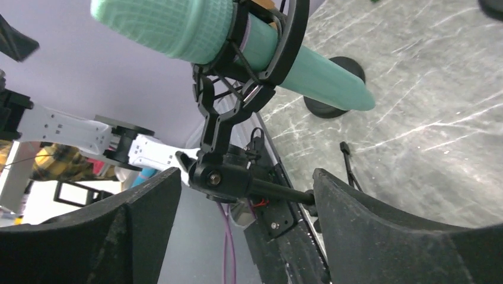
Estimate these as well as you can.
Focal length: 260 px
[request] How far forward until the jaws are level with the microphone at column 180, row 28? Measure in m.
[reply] 0.031
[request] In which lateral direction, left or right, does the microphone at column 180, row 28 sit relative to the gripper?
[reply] left
